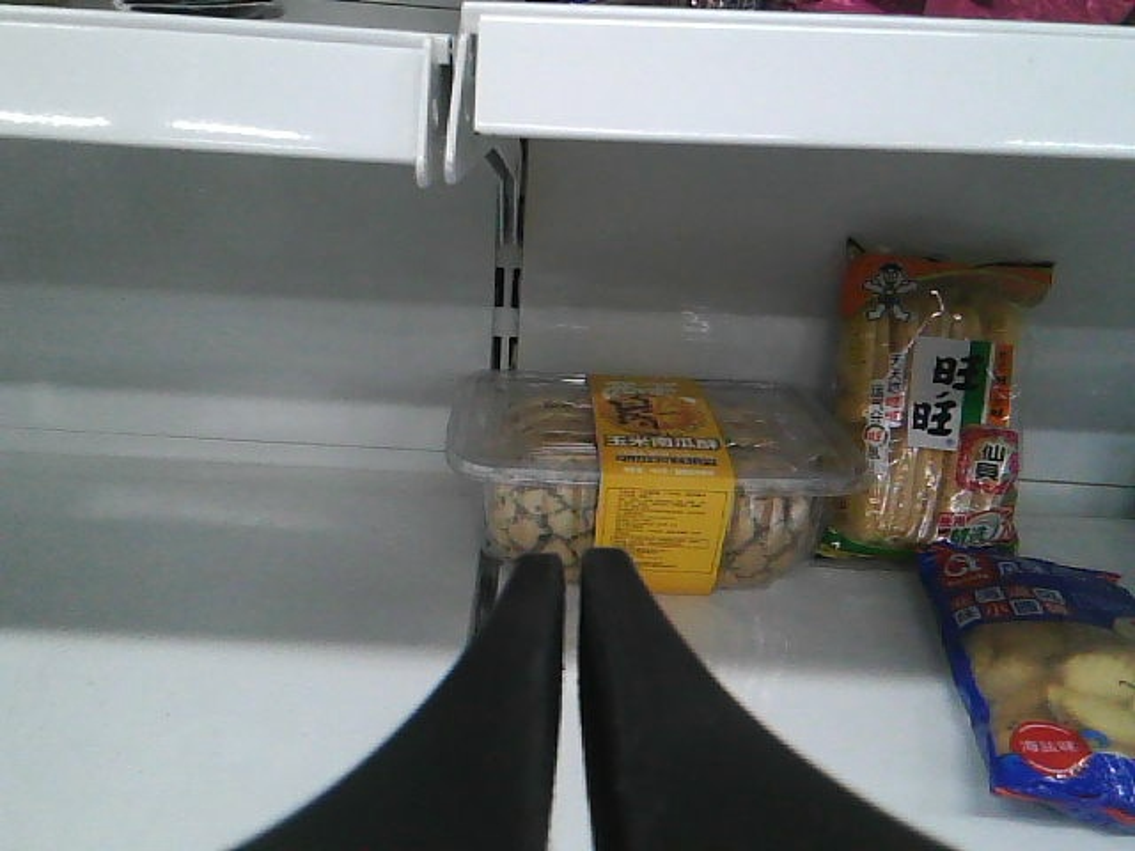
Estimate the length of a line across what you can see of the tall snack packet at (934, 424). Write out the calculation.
Physical size ≈ 18.0 cm
Endpoints: (923, 545), (949, 262)
Apparent size = sqrt((949 - 923)^2 + (545 - 262)^2) = 284 px
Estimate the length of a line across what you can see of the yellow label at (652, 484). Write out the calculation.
Physical size ≈ 7.2 cm
Endpoints: (599, 487), (734, 481)
Apparent size = sqrt((734 - 599)^2 + (487 - 481)^2) = 135 px
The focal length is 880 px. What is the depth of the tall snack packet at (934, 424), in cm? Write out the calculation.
Depth = focal length * physical size / apparent size = 880 * 18.0 / 284 = 55.8 cm
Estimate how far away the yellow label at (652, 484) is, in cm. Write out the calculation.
Depth = focal length * physical size / apparent size = 880 * 7.2 / 135 = 46.9 cm
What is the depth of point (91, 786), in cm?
37.4
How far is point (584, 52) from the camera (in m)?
0.206
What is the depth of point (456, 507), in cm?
60.9
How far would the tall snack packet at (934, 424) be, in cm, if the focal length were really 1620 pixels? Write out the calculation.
Depth = focal length * physical size / apparent size = 1620 * 18.0 / 284 = 102.7 cm
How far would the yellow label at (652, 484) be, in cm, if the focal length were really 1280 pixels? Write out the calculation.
Depth = focal length * physical size / apparent size = 1280 * 7.2 / 135 = 68.3 cm
